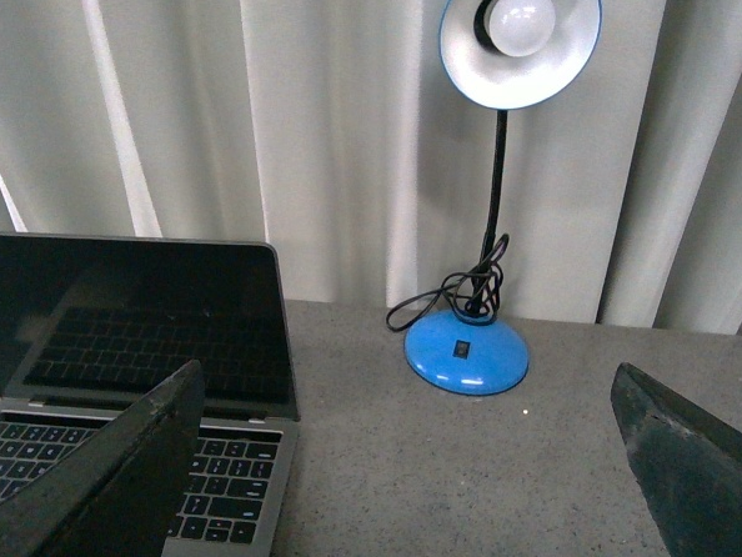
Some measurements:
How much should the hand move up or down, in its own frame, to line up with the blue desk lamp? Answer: Up by 0.045 m
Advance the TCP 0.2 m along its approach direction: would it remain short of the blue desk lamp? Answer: Yes
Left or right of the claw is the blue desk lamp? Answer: Right
